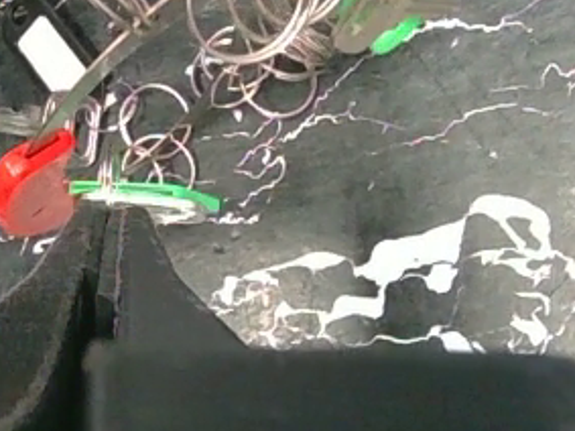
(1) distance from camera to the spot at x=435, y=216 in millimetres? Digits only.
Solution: 250
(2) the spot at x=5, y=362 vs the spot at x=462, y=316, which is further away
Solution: spot at x=462, y=316
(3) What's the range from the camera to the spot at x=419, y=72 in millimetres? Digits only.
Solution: 254
